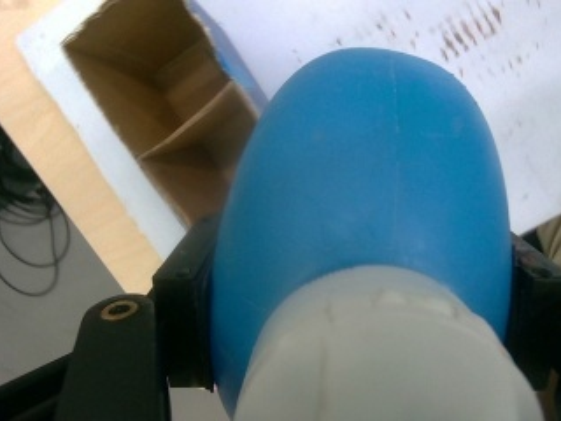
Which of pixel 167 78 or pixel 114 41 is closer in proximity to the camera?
pixel 114 41

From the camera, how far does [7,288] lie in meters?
1.360

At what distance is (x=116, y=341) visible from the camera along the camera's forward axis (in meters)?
0.066

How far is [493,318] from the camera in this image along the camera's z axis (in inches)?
2.97

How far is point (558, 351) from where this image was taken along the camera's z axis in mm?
73

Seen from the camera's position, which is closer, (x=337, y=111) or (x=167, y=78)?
(x=337, y=111)

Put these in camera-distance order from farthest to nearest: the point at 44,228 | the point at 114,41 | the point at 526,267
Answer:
the point at 44,228 > the point at 114,41 > the point at 526,267

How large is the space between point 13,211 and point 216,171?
115.8 centimetres

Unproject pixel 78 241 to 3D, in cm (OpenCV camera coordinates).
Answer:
(-65.7, 10.0, 128.1)

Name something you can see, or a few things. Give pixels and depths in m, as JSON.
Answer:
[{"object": "bottle", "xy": [363, 176], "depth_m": 0.074}]

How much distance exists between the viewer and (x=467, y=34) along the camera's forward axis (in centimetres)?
40.2

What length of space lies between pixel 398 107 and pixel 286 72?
38.1cm

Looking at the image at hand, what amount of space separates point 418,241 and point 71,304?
1.507m

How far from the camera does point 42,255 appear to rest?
131.1cm

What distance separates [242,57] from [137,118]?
153mm

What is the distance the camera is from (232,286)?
0.261ft

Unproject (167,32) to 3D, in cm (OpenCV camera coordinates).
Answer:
(-11.1, -17.5, 38.1)

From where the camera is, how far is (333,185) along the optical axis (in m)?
0.074
